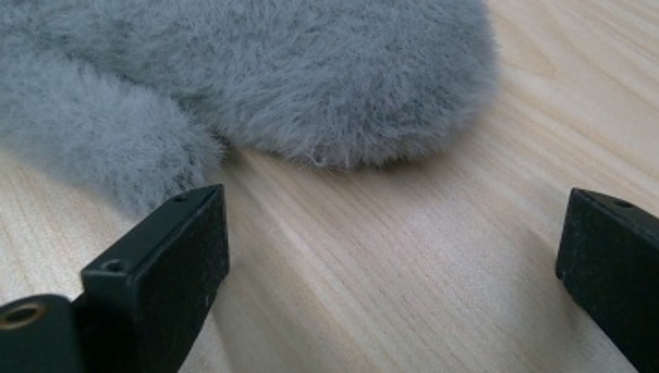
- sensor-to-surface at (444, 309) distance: 9.6 centimetres
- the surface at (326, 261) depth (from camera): 10.3 centimetres
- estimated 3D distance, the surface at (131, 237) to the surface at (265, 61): 5.5 centimetres
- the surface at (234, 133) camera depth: 11.0 centimetres
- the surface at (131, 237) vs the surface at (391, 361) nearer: the surface at (131, 237)
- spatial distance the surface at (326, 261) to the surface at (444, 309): 3.1 centimetres
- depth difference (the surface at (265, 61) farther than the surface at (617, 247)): 3.6 centimetres
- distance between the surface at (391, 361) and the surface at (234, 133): 7.0 centimetres
